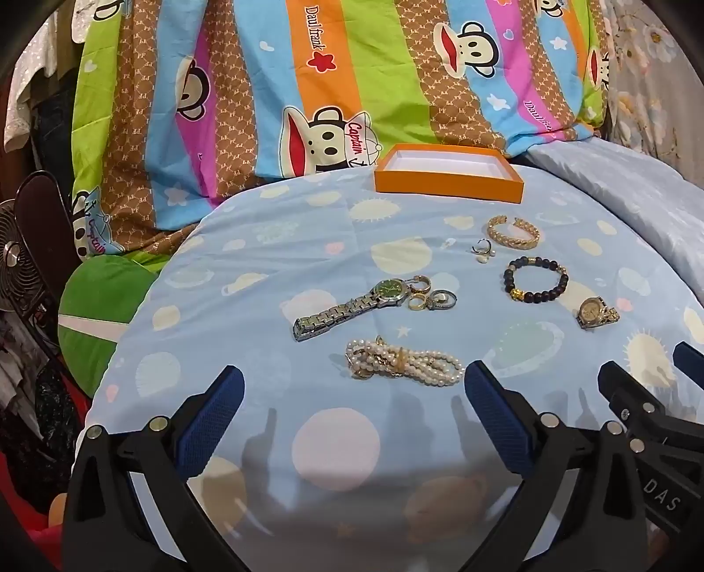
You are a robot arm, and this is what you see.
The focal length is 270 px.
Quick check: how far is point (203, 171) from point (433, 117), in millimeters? 539 mm
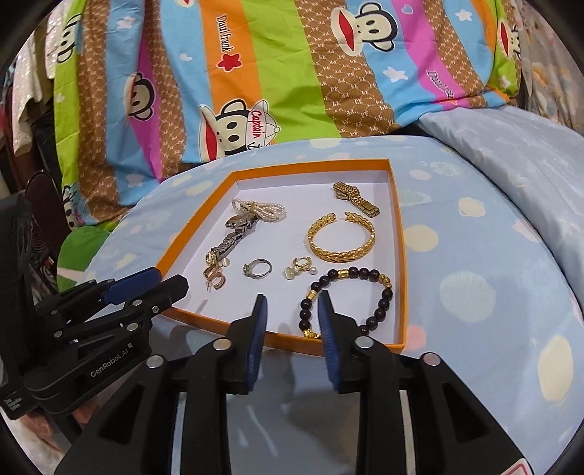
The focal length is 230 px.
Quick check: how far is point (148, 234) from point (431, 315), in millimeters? 372 mm
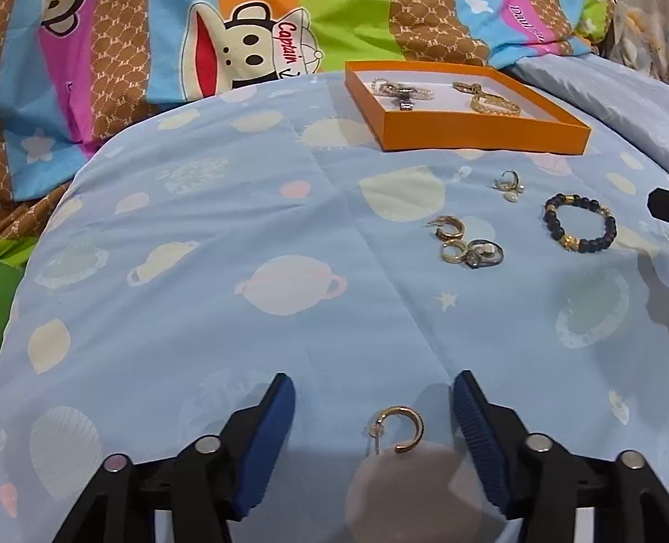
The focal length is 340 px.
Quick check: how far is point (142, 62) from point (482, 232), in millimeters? 531 mm
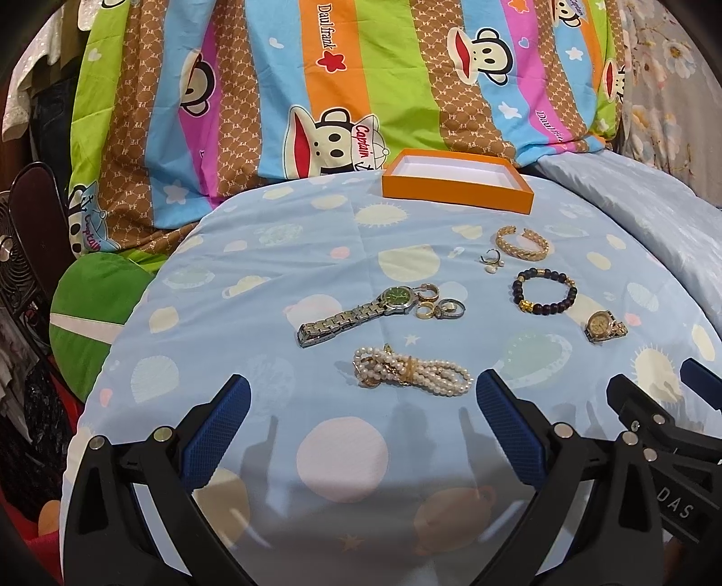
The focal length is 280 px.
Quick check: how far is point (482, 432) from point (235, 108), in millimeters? 723 mm
